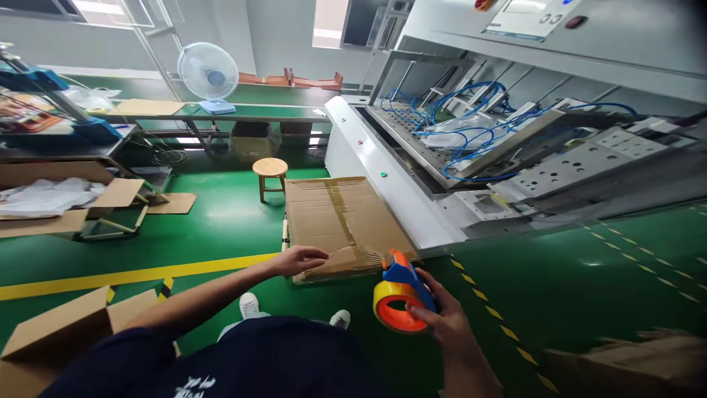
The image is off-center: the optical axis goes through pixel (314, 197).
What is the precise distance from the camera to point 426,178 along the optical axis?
3.751 feet

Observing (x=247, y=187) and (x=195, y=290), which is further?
(x=247, y=187)

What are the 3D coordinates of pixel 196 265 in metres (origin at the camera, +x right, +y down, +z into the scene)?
(-0.836, 0.641, 1.232)

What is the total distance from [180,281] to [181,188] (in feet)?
4.109

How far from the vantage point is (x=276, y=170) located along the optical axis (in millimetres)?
1404

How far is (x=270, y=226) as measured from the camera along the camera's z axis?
1776 millimetres

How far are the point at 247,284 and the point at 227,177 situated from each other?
6.575 ft

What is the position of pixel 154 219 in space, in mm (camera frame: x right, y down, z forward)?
(-1560, 273, 1696)

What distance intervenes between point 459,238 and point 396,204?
0.266 m

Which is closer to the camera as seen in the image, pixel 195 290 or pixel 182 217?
pixel 195 290

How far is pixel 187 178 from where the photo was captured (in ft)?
6.581

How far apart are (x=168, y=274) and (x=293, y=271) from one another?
4.684ft

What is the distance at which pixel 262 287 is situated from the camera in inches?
55.54

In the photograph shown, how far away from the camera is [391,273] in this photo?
0.911 ft

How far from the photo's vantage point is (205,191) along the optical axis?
1.922 metres

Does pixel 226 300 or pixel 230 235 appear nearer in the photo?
pixel 226 300

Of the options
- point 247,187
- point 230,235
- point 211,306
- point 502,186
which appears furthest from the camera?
point 247,187

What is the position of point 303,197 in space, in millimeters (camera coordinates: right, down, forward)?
(-40, -1, 648)

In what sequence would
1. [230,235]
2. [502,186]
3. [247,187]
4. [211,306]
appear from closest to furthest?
[211,306], [502,186], [230,235], [247,187]

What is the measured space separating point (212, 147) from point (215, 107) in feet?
3.002

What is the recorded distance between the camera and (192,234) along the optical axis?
5.694 feet

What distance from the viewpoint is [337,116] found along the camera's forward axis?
1.258 meters

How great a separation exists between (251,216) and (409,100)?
1.907m
